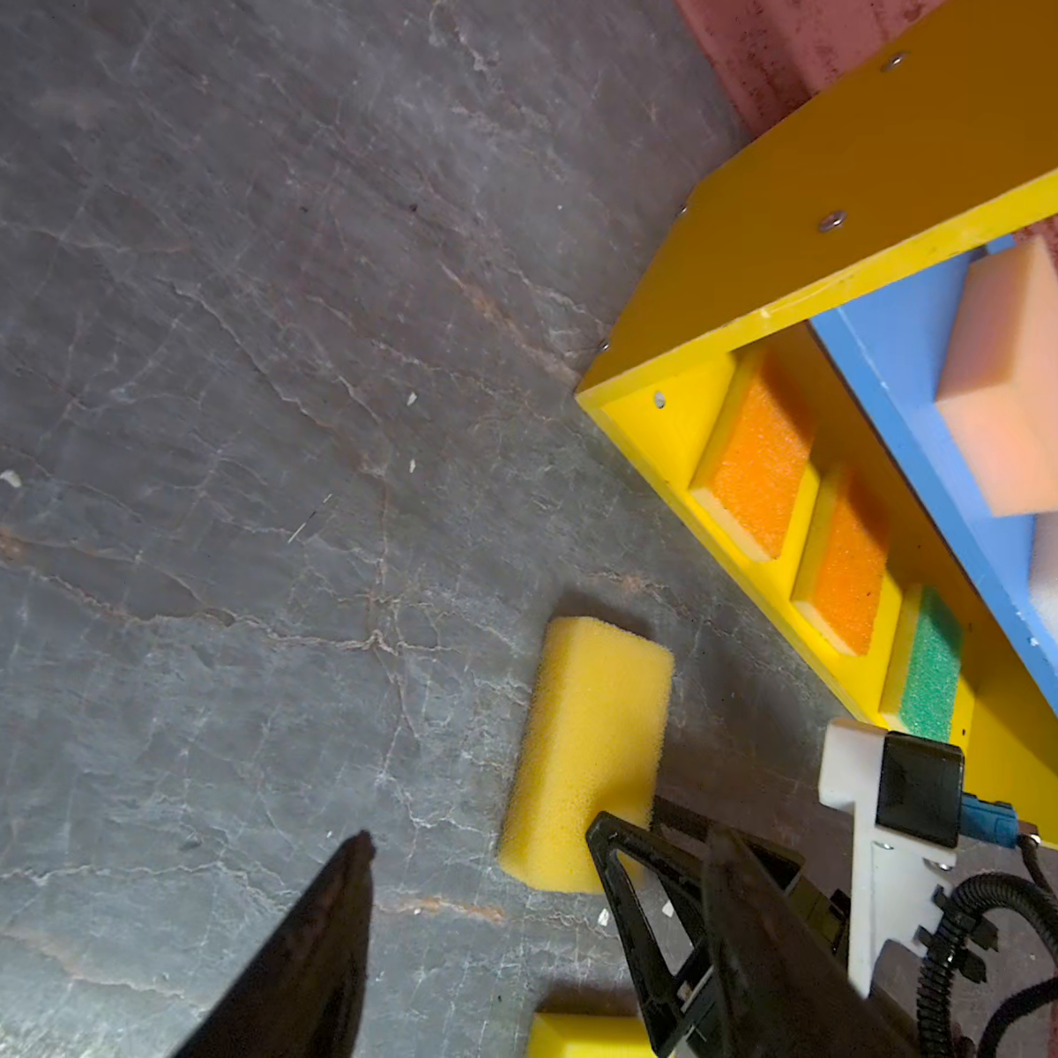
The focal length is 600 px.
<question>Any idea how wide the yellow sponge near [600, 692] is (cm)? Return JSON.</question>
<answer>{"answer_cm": 7.0}</answer>
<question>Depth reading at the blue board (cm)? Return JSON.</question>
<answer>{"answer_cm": 23.8}</answer>
